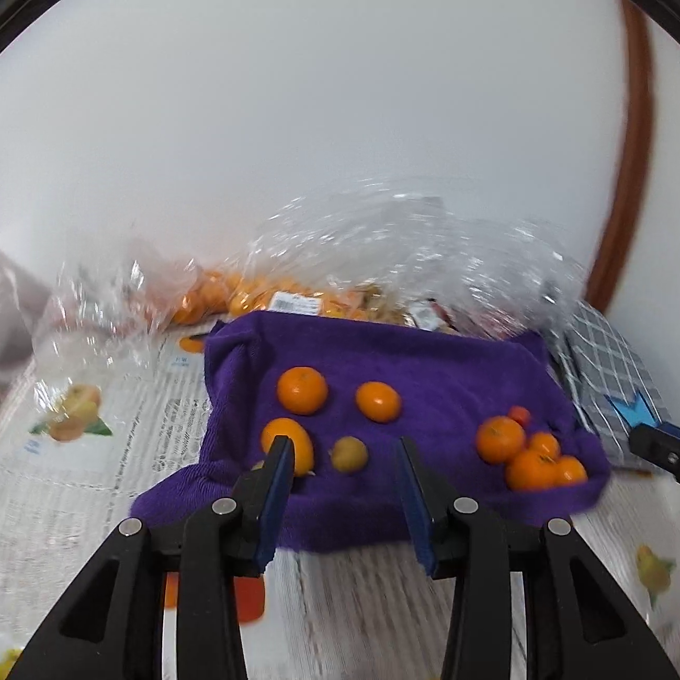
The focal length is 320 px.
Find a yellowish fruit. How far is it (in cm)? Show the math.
Location: (350, 456)
Edges: (344, 436), (353, 472)
Apparent size = sqrt((353 - 344)**2 + (472 - 436)**2) = 37 px
True size ~ 2.6 cm
Distance = focal length * true size / apparent size = 320 * 2.6 / 37 = 22.5 cm
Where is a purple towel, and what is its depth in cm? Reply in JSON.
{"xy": [452, 383], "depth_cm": 32.5}
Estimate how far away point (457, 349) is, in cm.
34.8
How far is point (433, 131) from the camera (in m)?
0.362
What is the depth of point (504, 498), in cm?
17.7
